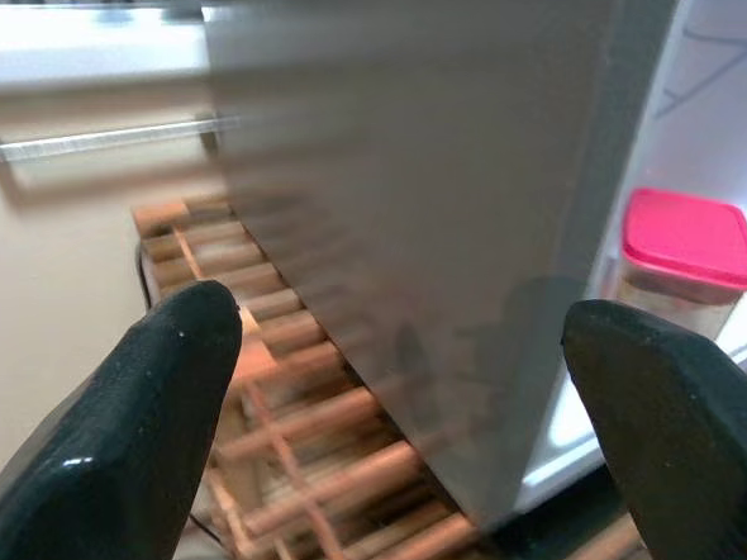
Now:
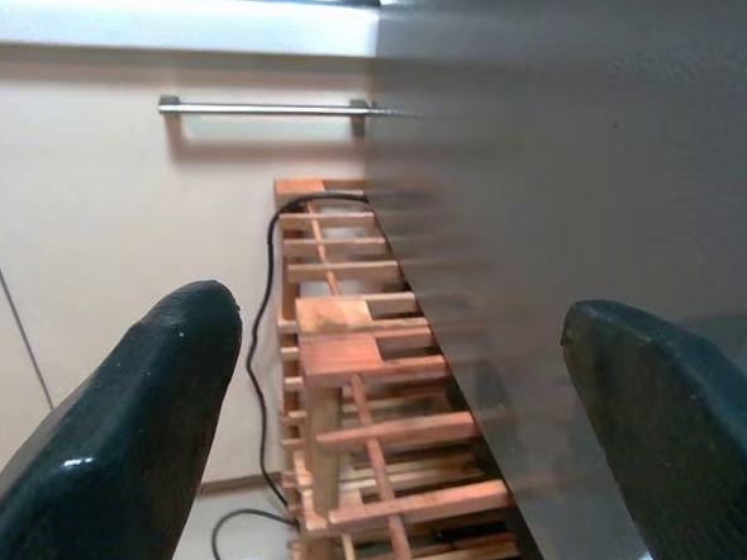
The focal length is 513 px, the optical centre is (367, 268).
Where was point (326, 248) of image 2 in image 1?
[198, 265]
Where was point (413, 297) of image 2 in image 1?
[294, 294]
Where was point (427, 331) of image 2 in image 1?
[314, 324]
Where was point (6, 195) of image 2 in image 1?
out of view
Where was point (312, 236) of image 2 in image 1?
[182, 255]
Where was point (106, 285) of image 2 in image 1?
out of view
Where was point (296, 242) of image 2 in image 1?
[168, 264]
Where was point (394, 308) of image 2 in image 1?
[277, 308]
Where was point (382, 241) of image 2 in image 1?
[255, 247]
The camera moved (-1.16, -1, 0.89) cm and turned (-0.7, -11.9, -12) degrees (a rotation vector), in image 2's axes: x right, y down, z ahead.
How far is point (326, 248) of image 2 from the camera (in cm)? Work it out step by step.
In image 1: (198, 265)
Lens distortion: small
With the camera's turn undone = (198, 265) rotated by (0.7, 11.9, 12) degrees = (314, 236)
Disparity in x = 314 - 326 = -12 px
Pixels from centre = 314 - 367 = -53 px
Depth = (focal length * move right - pixels from centre * move ahead) / disparity = (513 * (-1.16) - (-53) * 0.89) / (-12) = (-595.08 - (-47.17)) / (-12) = -547.91 / (-12) = 45.7 cm
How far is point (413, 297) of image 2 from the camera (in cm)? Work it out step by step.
In image 1: (294, 294)
Lens distortion: small
With the camera's turn undone = (294, 294) rotated by (0.7, 11.9, 12) degrees = (397, 283)
Disparity in x = 397 - 413 = -16 px
Pixels from centre = 397 - 367 = 30 px
Depth = (focal length * move right - pixels from centre * move ahead) / disparity = (513 * (-1.16) - 30 * 0.89) / (-16) = (-595.08 - 26.7) / (-16) = -621.78 / (-16) = 38.9 cm
